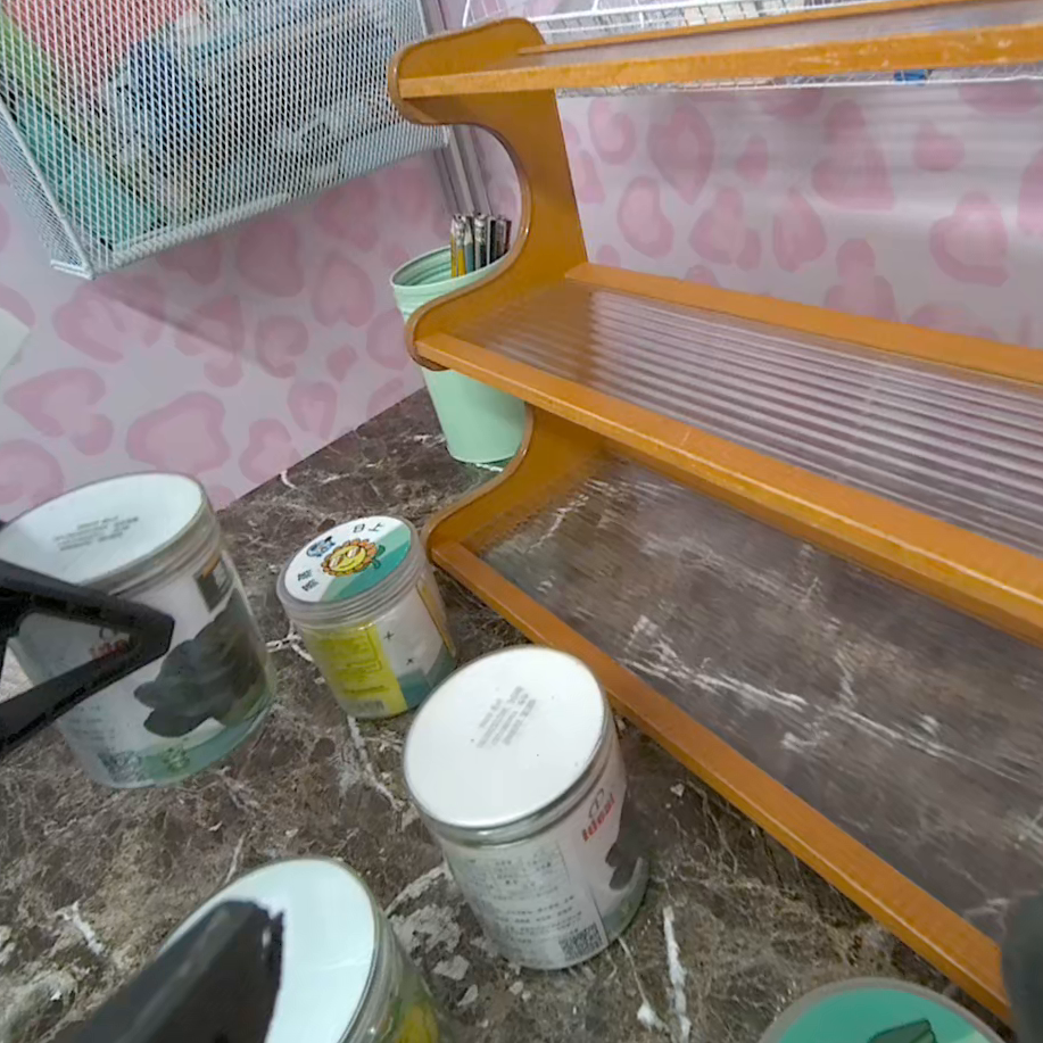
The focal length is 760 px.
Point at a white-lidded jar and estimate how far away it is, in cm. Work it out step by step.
Location: (513, 754)
Opposite edges: (444, 854), (622, 762)
Apparent size = sqrt((622 - 444)^2 + (854 - 762)^2) = 200 px
Real size ≈ 7.5 cm
Depth = focal length * real size / apparent size = 760 * 7.5 / 200 = 28.5 cm
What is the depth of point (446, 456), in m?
0.723
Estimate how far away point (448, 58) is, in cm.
45.8
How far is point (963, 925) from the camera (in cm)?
29.5
